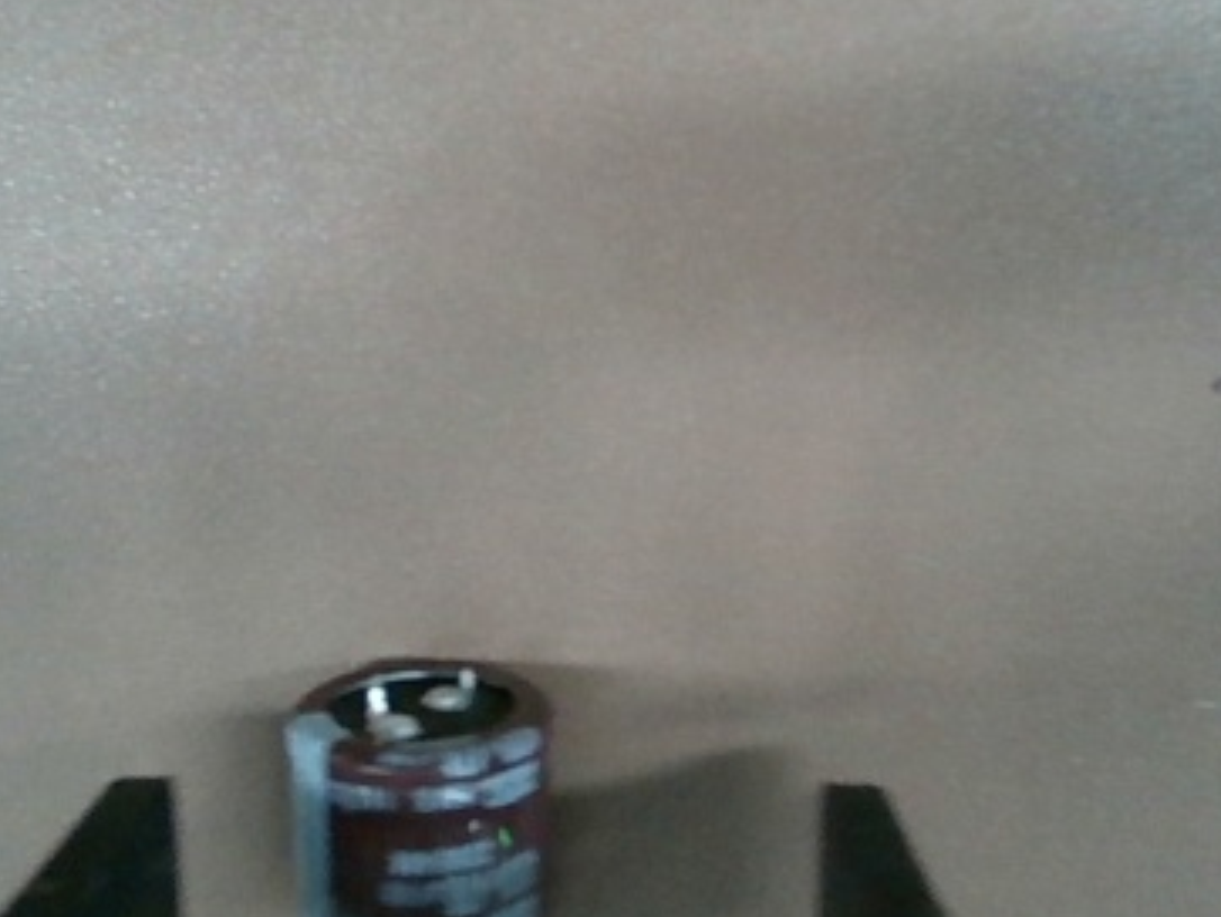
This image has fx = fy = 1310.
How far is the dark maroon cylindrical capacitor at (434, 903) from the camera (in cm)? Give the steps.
Actual size ≈ 2.7 cm
Opposite edges: (301, 909), (547, 899)
Apparent size = sqrt((547 - 301)^2 + (909 - 899)^2) = 246 px
Distance = focal length * actual size / apparent size = 1310 * 2.7 / 246 = 14.4 cm
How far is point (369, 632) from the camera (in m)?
0.166
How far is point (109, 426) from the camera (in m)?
0.165
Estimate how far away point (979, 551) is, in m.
0.159
